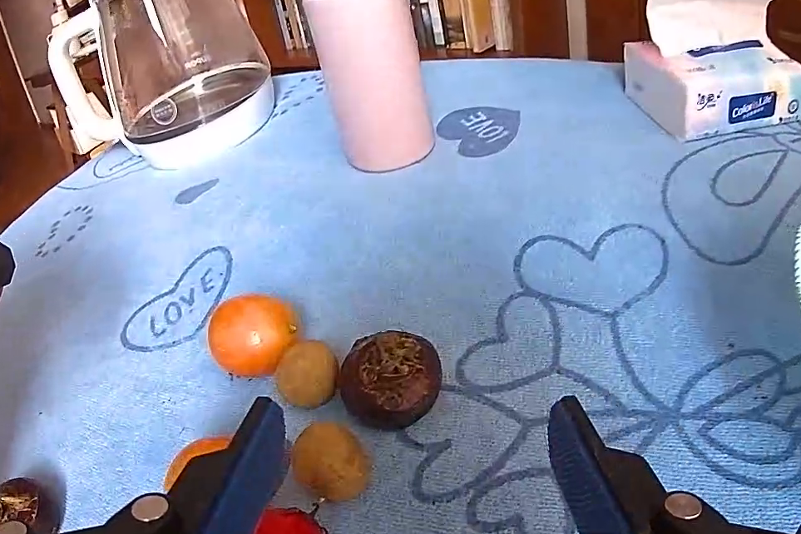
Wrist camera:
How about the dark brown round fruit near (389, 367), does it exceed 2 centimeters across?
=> yes
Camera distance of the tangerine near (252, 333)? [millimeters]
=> 208
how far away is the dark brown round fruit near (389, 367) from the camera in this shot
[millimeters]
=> 189
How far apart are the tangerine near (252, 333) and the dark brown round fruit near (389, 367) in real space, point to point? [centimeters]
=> 6.3
